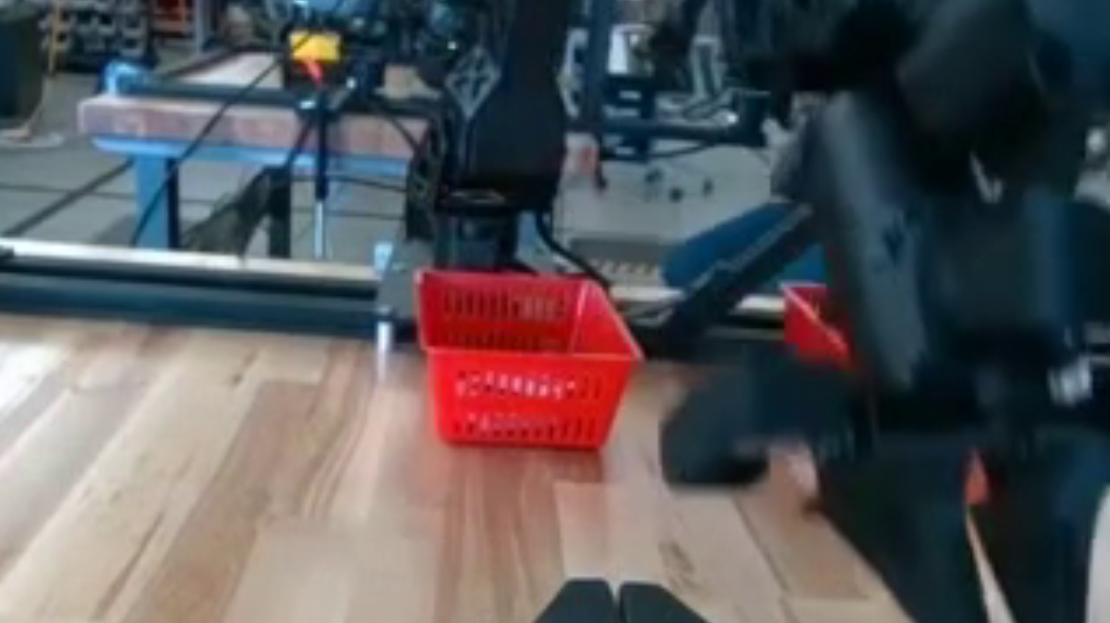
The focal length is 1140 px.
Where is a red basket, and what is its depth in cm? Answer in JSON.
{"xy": [569, 369], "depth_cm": 59.5}
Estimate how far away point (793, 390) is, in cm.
32.8
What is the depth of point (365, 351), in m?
0.74
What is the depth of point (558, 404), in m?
0.60
